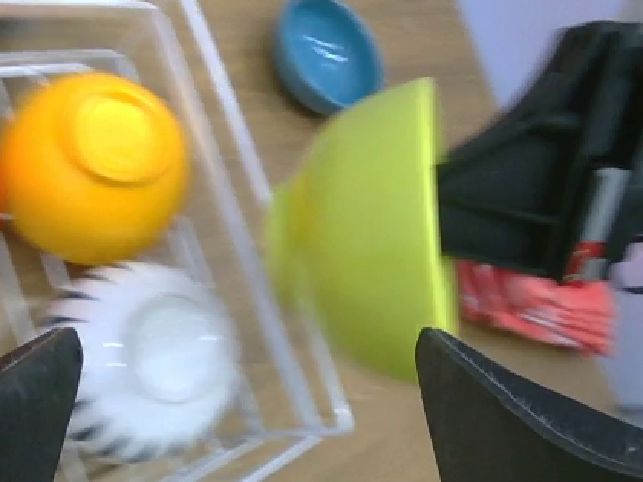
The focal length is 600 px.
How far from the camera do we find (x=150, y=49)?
46.4cm

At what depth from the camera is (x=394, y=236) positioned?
0.570 ft

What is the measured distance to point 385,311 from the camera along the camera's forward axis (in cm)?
17.9

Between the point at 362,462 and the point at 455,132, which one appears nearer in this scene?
the point at 362,462

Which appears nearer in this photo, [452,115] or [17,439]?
[17,439]

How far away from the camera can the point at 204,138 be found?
0.335 metres

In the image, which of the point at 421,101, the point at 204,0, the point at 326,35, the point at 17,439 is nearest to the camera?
the point at 17,439

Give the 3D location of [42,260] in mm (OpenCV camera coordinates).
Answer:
(-174, 12, 358)

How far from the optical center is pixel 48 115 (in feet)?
0.955

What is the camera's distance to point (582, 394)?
0.724 meters

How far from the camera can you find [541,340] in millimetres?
697

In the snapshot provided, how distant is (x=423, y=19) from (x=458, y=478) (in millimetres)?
709

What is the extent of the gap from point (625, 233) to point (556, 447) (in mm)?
183

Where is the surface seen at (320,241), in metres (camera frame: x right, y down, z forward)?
(-0.001, 0.000, 0.185)

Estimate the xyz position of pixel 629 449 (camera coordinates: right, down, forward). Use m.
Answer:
(0.039, 0.026, 0.077)

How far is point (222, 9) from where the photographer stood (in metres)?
0.529

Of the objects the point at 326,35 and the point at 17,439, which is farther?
the point at 326,35

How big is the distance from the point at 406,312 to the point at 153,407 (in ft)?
0.523

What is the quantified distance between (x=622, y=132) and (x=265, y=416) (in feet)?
0.981

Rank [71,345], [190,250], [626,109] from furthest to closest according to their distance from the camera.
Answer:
[190,250]
[626,109]
[71,345]

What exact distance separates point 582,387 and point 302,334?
0.423 metres

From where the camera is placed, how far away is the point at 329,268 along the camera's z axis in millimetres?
184

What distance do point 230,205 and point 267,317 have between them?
66mm
